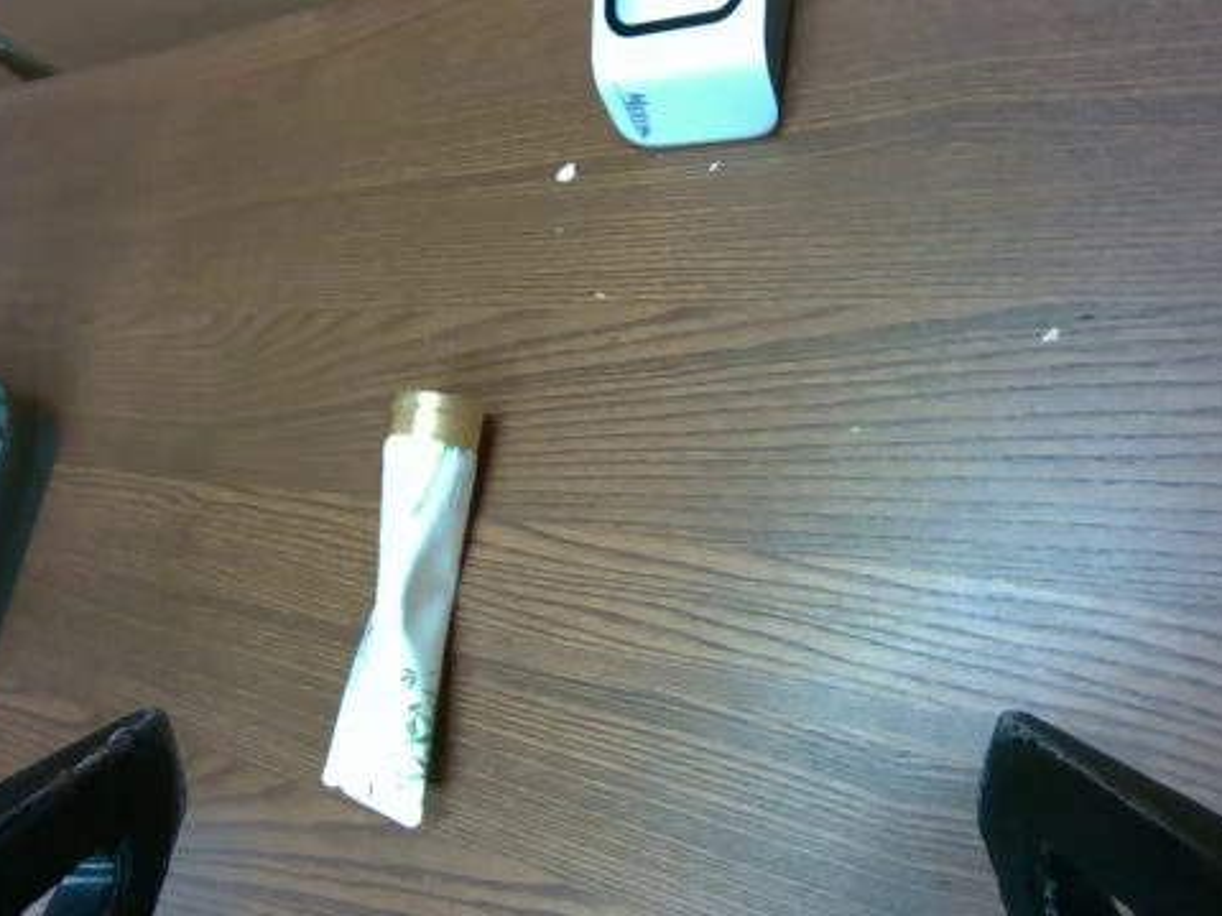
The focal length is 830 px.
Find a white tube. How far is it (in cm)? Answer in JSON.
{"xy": [376, 764], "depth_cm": 40.6}
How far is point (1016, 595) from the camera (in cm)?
32.6
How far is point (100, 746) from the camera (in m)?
0.082
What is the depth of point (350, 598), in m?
0.474
